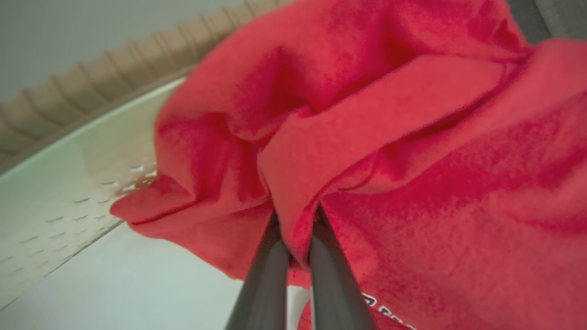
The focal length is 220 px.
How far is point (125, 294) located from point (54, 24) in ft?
0.729

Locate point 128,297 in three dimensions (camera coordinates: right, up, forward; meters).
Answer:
(-0.106, -0.077, 0.136)

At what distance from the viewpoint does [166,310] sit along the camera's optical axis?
14.2 cm

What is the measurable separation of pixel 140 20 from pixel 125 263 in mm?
201

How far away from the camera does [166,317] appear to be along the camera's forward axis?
0.142 meters

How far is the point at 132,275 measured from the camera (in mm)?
138

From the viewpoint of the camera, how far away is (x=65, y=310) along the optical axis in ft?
0.406

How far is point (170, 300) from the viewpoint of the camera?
0.143m

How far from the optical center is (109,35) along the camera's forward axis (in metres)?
0.179

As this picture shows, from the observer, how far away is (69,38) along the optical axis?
170 millimetres

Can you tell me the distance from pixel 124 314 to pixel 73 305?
0.097 feet

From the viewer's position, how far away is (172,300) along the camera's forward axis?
143mm

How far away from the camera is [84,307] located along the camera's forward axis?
128 mm

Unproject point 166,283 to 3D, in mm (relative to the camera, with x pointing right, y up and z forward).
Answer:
(-83, -70, 143)

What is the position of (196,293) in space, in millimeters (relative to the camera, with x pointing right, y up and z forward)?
(-65, -79, 147)
